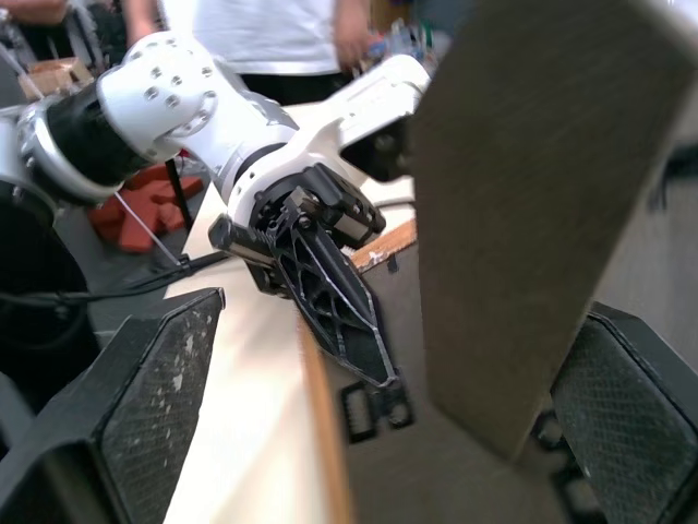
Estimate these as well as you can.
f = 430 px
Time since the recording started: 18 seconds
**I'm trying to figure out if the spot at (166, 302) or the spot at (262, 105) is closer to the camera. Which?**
the spot at (166, 302)

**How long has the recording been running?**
18 seconds

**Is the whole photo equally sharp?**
No, the brown object in the foreground looks blurry, while the robot arm in the middle is clearer.

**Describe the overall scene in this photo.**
A white and black robot arm reaches over a work surface with a pale section and a dark grey section, seen from between the black fingers of another gripper. A brown, flat-sided object stands in the foreground. A person in a white top is partly visible behind, with a red object on the floor and assorted clutter around.

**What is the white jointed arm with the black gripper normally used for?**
It is normally used for gripping and moving objects under robotic control.

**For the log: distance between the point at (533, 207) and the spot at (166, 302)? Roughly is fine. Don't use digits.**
seven centimetres

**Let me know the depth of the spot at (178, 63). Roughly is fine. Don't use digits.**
twenty-three centimetres

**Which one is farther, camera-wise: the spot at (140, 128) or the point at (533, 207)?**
the spot at (140, 128)

